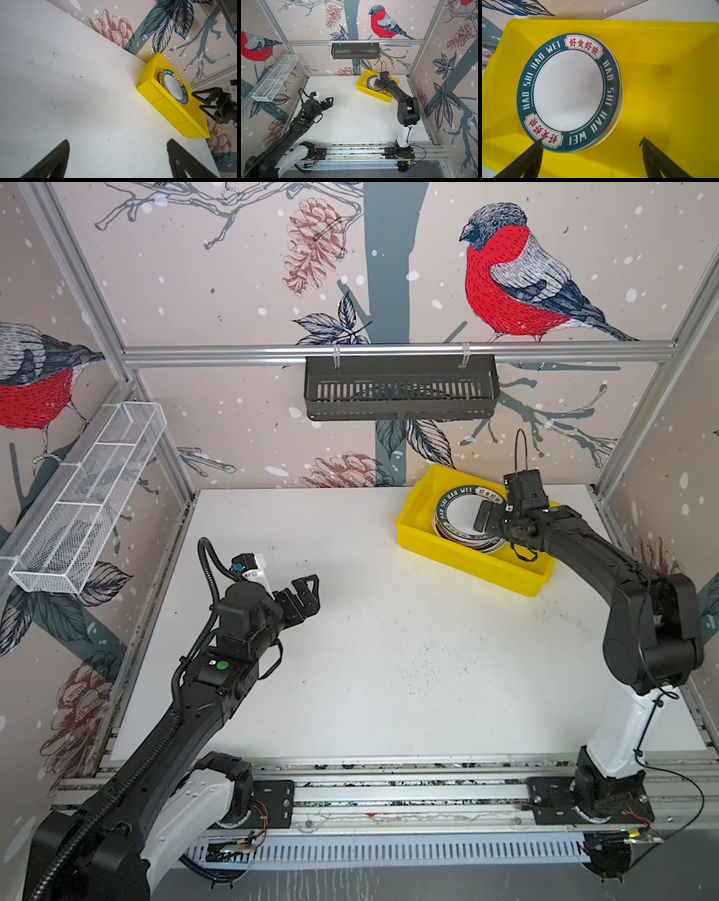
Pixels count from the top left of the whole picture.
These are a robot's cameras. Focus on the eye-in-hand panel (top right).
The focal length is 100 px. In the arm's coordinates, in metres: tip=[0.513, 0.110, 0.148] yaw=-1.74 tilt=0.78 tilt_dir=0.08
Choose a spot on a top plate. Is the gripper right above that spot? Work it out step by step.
Top plate: at (570, 91)
Spot straight below the gripper: (599, 136)
Gap right in the image ≈ -0.055 m
Gap up in the image ≈ 0.068 m
Image right, in the arm's axes = (cos(yaw), sin(yaw)) = (cos(-1.74), sin(-1.74)) = (-0.168, -0.986)
Image up, in the arm's axes = (-sin(yaw), cos(yaw)) = (0.986, -0.168)
Move = gap right · image right + gap up · image up = -0.055 · (-0.168, -0.986) + 0.068 · (0.986, -0.168) = (0.076, 0.043) m
Goal = tip + move = (0.513, 0.110) + (0.076, 0.043) = (0.589, 0.153) m
Distance to move = √(0.076² + 0.043²) = 0.087 m
Lined up (within 0.02 m)? 0.087 ≥ 0.02, so no
